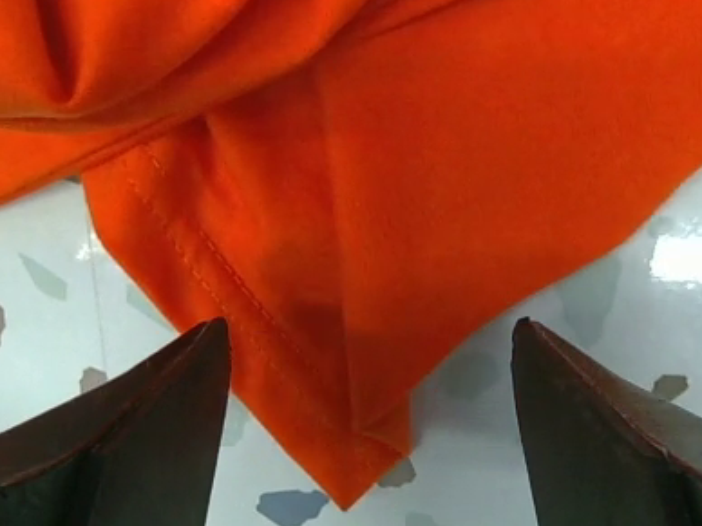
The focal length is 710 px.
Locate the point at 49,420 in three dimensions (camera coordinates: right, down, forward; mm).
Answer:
(-40, 21, 95)

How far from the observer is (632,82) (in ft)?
0.430

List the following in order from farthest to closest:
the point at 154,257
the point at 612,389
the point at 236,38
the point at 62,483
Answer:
the point at 154,257, the point at 236,38, the point at 612,389, the point at 62,483

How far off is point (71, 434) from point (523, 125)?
9.7 cm

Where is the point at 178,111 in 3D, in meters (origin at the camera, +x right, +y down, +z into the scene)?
(-0.033, -0.030, 0.139)

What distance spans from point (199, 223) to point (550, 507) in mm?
95

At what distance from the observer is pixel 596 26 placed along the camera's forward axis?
131 mm

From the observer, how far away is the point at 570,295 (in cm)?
15.0

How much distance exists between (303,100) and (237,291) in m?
0.047

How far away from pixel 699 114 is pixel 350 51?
0.069 m

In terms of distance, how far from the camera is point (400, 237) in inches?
5.97

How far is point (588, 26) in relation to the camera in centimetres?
13.1

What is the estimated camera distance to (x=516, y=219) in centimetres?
14.4

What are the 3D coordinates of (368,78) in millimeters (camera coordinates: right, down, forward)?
(4, -38, 145)

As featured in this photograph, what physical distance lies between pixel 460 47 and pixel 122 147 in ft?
0.250

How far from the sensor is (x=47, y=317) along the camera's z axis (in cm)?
18.5

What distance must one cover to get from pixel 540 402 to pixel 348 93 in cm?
7.2

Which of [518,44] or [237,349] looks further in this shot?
[237,349]

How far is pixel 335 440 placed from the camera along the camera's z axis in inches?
6.66

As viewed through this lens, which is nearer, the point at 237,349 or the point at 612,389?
the point at 612,389

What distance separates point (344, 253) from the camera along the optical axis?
156 millimetres

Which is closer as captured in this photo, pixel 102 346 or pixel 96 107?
pixel 96 107

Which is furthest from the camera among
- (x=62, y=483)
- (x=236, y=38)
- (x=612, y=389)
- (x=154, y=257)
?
(x=154, y=257)
